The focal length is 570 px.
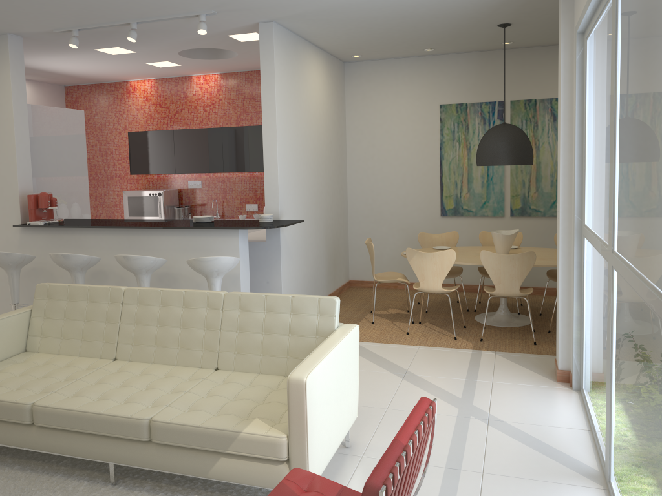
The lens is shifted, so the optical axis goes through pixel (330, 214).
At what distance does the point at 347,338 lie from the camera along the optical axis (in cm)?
338

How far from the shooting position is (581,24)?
153 inches

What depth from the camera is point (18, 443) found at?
10.8 ft

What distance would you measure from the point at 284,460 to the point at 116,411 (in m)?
0.99

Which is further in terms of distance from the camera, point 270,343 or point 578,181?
point 578,181

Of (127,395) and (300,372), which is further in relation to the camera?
(127,395)

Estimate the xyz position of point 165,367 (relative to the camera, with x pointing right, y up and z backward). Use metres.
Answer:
(-1.09, -1.01, -3.75)

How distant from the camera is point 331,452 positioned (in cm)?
310

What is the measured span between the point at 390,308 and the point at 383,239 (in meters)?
1.34

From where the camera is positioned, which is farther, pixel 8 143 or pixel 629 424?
pixel 8 143

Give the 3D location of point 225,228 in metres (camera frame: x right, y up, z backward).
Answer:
(-0.96, -0.13, -5.20)

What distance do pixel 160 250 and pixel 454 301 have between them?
3.71 metres

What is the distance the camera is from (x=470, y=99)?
754 cm

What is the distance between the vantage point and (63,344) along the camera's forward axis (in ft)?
13.4

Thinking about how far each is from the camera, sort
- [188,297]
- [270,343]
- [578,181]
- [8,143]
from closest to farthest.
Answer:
[270,343], [188,297], [578,181], [8,143]

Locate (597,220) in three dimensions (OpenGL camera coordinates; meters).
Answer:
(1.65, -0.04, -3.54)

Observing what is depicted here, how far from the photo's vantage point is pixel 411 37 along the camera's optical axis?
258 inches

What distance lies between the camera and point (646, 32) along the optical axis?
2.20m

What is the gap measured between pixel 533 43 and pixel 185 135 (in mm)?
4964

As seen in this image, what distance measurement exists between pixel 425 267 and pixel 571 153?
1935 millimetres

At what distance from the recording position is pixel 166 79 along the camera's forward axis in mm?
8911

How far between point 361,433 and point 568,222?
2.22m

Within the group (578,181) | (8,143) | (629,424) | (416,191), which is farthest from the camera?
(416,191)
